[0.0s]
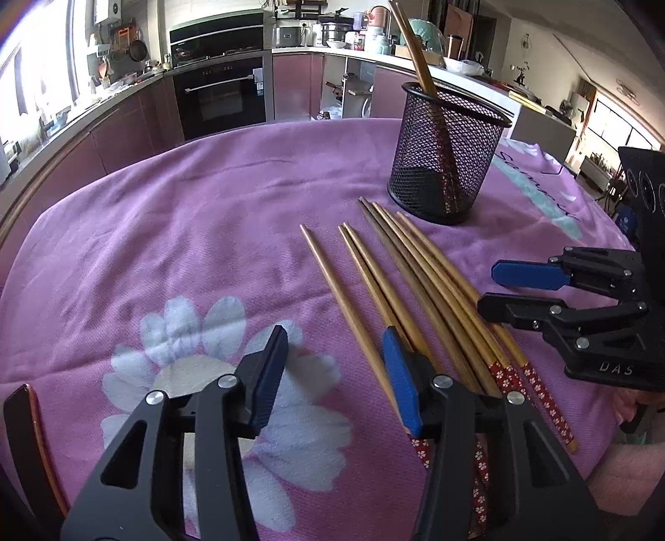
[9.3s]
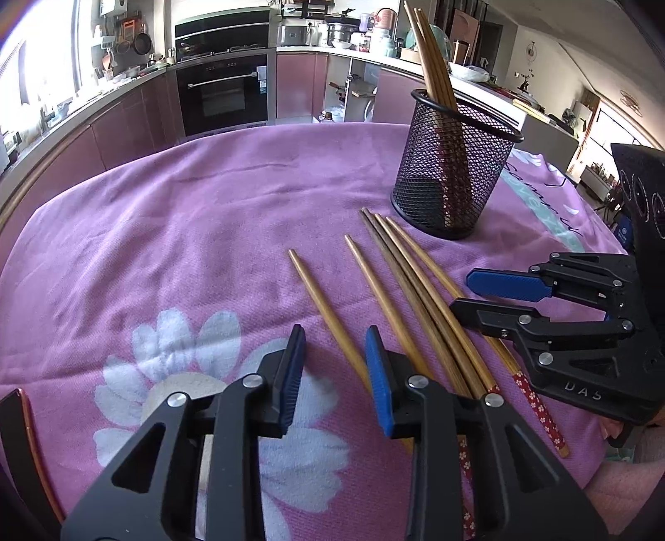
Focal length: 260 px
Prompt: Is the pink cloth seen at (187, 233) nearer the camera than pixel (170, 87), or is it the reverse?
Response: The pink cloth seen at (187, 233).

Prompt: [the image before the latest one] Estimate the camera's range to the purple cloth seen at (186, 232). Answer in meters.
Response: 0.167 metres.

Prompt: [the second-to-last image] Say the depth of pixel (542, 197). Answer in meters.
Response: 0.251 metres.

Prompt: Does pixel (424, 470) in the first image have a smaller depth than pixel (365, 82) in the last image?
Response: Yep.

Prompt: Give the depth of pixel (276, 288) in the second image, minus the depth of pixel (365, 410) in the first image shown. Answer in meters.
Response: 0.039 metres.

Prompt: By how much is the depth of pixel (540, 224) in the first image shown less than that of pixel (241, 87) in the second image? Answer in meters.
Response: 1.406 metres.

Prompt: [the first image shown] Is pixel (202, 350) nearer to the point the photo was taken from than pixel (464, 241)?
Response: Yep.

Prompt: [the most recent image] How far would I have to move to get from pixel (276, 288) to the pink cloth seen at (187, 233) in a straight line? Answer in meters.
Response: 0.084 metres.

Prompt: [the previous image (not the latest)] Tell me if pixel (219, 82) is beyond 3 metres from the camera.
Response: Nope.

